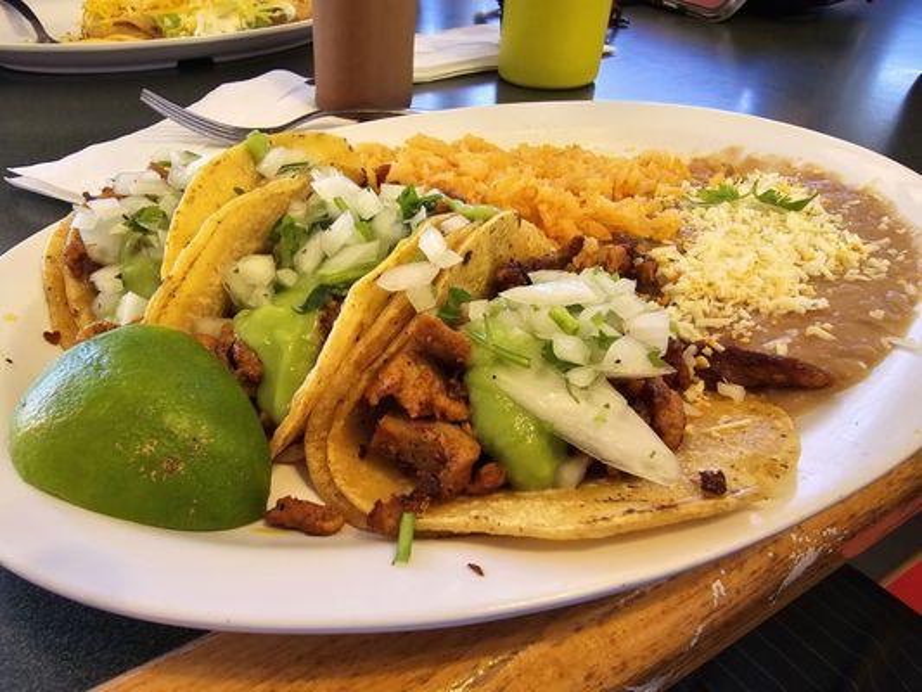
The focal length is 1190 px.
Looking at the white paper napkin and the shredded white cheese at (758,260), the camera sits closer to the shredded white cheese.
The scene depth at the diced white onion at (592,421) is 30.2 cm.
Checking the yellow corn tortilla at (550,511) against the metal fork at (241,134), the one with less depth is the yellow corn tortilla.
